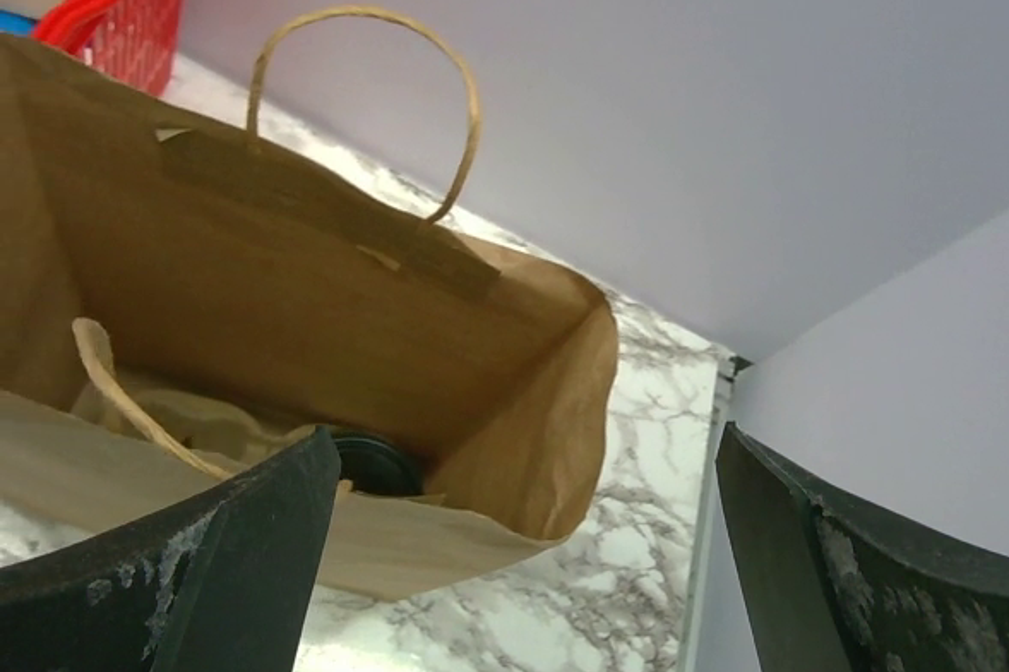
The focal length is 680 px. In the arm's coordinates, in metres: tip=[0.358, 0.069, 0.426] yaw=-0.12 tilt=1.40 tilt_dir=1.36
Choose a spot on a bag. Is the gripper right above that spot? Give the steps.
Bag: pixel (245, 280)
Going straight down, the gripper lands at: (295, 646)
Gap right in the picture ≈ -0.075 m
Gap up in the picture ≈ 0.158 m
Picture right, in the arm's axes = (cos(yaw), sin(yaw)) = (cos(-0.12), sin(-0.12)) = (0.993, -0.120)
Picture up, in the arm's axes = (-sin(yaw), cos(yaw)) = (0.120, 0.993)
Move = gap right × picture right + gap up × picture up = -0.075 × (0.993, -0.120) + 0.158 × (0.120, 0.993) = (-0.056, 0.166) m
New position = tip + move = (0.358, 0.069) + (-0.056, 0.166) = (0.302, 0.235) m
Length of the move = √((-0.056)² + 0.166²) = 0.175 m
Lined up (within 0.02 m)? 0.175 ≥ 0.02, so no
